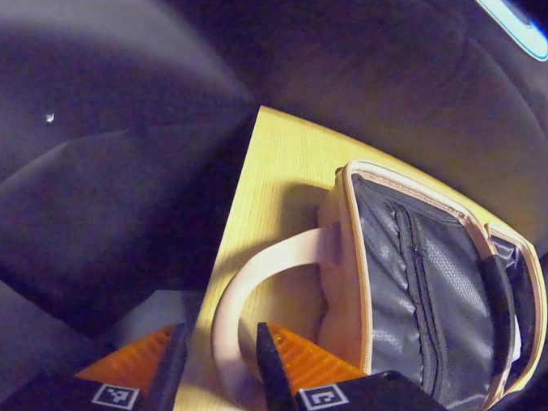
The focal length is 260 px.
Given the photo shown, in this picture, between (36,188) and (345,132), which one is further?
(345,132)

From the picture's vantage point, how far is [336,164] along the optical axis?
350mm

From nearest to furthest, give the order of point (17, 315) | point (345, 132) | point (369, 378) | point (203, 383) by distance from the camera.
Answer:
1. point (369, 378)
2. point (203, 383)
3. point (17, 315)
4. point (345, 132)

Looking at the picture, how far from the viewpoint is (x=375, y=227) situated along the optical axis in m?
0.206

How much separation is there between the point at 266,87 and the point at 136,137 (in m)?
0.195

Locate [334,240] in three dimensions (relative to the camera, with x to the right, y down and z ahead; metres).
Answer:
(0.045, 0.029, 0.187)

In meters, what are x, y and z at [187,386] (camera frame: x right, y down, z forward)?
(-0.048, 0.132, 0.121)

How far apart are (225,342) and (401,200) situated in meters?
0.219

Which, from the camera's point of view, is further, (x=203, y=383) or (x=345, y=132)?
(x=345, y=132)

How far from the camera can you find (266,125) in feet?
1.153

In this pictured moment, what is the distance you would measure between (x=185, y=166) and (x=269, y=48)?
230 mm

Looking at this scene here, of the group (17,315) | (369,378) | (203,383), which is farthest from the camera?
(17,315)

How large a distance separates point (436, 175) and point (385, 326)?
41.6 cm

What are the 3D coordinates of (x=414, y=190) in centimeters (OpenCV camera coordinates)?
(14.8, -1.8, 24.3)

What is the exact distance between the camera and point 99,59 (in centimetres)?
18.3

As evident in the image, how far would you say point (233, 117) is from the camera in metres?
0.361

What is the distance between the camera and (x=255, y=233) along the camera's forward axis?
0.228m

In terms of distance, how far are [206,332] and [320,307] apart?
9.0cm

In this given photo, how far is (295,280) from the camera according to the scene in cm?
19.6

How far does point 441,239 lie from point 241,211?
0.708 ft

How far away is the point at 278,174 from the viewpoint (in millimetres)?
296

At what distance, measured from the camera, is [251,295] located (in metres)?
0.176

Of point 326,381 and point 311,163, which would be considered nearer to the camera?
point 326,381
